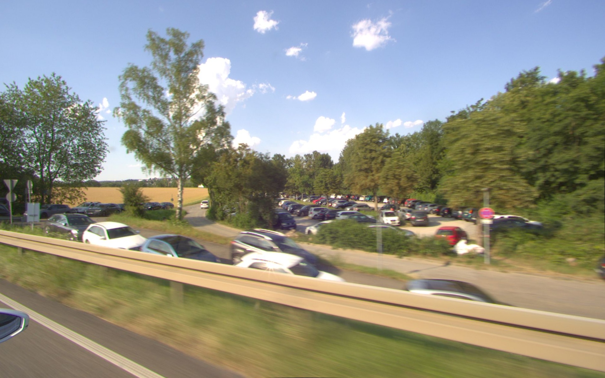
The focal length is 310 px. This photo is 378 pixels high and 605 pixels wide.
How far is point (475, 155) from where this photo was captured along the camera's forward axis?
59.6ft

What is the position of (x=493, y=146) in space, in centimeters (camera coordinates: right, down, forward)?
(1065, -262, 1730)

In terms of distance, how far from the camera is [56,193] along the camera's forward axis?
1399 inches

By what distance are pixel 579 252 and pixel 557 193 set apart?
47.8 feet

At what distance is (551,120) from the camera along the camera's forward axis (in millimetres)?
27851

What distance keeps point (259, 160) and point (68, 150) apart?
22122 millimetres

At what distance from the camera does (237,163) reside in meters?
34.3

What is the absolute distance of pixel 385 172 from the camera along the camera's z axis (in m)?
34.3

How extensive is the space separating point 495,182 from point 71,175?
138 ft

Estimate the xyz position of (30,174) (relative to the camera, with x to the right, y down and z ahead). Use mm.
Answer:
(-29939, -2190, 33950)

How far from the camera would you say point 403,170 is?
33.8 m

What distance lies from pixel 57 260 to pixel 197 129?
59.7 feet

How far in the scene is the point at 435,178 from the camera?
2183 inches

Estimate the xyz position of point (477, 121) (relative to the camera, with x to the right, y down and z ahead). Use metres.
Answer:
(10.69, -4.31, 18.90)

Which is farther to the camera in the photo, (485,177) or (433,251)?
(433,251)

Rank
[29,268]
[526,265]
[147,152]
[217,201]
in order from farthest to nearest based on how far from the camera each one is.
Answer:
[217,201], [147,152], [526,265], [29,268]

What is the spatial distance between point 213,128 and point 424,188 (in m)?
46.2

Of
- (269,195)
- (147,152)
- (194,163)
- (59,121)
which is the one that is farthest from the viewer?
(59,121)

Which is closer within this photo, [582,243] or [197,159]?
[582,243]

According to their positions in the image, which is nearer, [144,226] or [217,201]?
[144,226]

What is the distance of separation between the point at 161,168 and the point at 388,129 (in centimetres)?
3031

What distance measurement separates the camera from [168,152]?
24002 mm

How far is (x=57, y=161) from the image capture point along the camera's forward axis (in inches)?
1316
